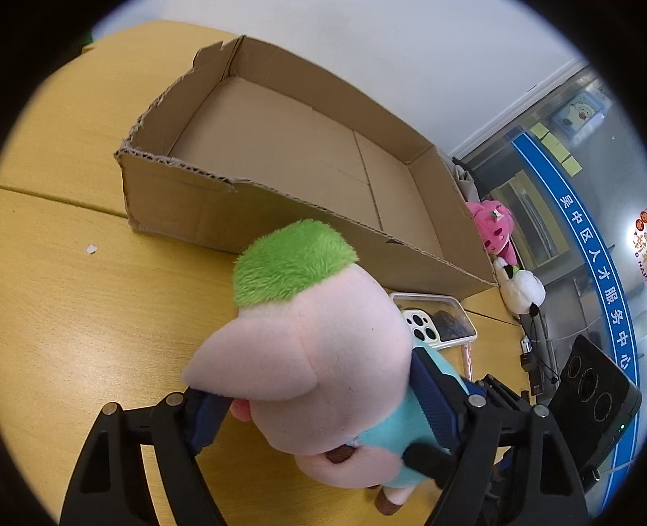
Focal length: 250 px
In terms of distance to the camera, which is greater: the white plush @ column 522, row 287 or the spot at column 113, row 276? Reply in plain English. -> Farther: the white plush @ column 522, row 287
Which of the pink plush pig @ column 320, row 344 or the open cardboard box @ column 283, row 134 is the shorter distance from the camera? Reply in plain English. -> The pink plush pig is closer to the camera.
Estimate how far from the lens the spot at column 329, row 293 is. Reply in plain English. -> Maybe 9.6cm.
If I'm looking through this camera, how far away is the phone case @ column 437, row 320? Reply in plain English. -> 25.5cm, roughly.
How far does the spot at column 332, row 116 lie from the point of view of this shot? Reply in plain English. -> The camera is 35.9cm from the spot at column 332, row 116.
